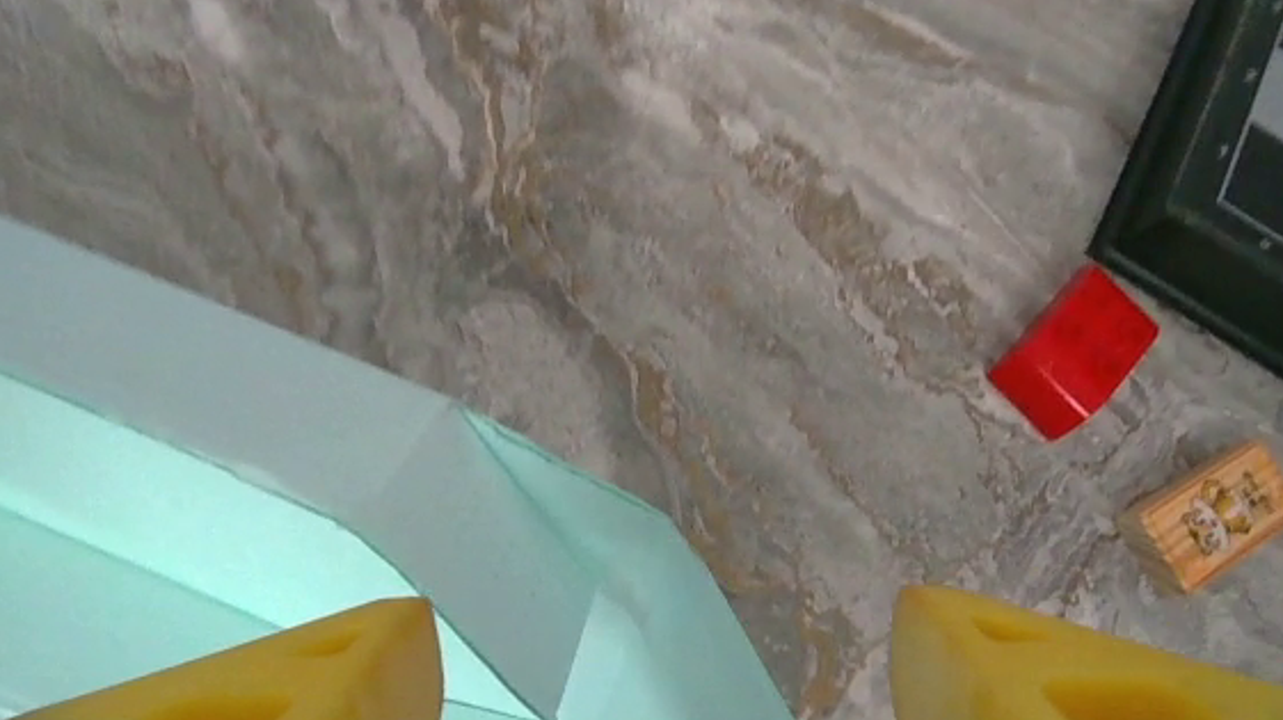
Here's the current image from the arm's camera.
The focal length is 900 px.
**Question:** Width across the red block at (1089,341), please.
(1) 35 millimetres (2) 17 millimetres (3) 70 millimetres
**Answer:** 1

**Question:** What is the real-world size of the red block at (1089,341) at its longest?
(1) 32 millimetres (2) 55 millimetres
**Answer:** 2

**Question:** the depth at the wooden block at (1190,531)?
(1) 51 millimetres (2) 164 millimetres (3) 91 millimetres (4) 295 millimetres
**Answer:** 4

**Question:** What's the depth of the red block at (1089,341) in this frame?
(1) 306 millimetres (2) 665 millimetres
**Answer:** 1

